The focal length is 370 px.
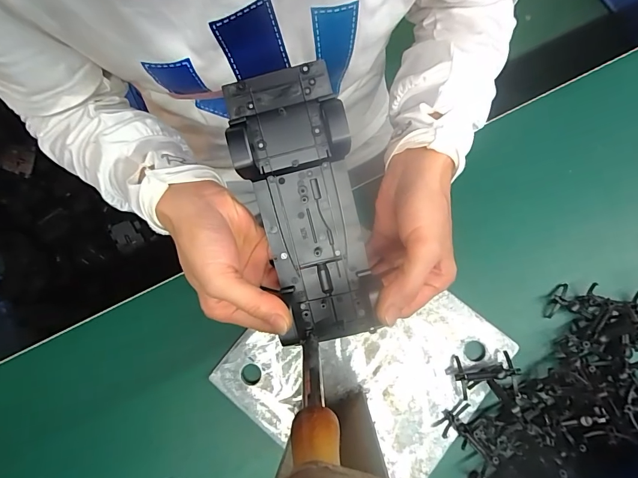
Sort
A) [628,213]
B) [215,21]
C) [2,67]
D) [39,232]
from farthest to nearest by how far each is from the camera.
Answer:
[39,232], [628,213], [2,67], [215,21]

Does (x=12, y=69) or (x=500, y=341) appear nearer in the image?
(x=12, y=69)

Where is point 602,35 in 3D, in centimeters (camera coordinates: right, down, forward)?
(89.9, -64.6, 118.7)

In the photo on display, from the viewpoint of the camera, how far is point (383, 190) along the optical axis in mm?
305

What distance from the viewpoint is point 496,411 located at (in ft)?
1.07

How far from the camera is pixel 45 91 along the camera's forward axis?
0.30 meters

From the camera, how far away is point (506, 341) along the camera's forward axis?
0.33 metres

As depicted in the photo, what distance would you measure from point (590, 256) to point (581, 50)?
1264mm

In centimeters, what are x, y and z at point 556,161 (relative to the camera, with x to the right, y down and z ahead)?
(24.3, -8.0, 38.4)

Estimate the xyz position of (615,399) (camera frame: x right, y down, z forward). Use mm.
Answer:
(231, 125, 291)

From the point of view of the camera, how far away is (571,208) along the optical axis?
373 millimetres

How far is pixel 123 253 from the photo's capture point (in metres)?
0.99

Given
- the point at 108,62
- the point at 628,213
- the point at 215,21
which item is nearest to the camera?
the point at 215,21

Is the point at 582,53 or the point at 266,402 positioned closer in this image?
the point at 266,402

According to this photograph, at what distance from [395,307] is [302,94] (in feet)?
0.51

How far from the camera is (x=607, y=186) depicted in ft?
1.21

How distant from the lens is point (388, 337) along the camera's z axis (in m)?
0.34

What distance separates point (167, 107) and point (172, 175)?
186 millimetres

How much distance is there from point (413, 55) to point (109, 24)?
0.850 ft

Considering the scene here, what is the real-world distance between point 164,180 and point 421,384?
0.27 meters

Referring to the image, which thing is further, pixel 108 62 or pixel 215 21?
pixel 108 62

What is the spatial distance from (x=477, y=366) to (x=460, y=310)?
0.05 meters

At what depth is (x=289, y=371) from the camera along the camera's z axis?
1.090ft
